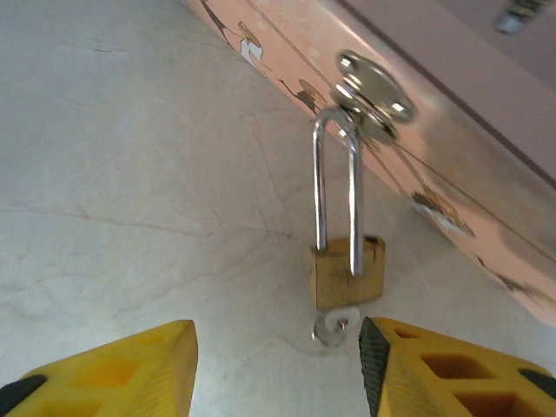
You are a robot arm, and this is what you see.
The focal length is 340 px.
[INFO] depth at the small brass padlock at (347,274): 0.13 meters
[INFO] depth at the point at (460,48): 0.07 meters
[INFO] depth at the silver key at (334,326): 0.15 meters
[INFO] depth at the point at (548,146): 0.06 meters
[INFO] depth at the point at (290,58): 0.11 meters
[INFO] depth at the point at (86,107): 0.16 meters
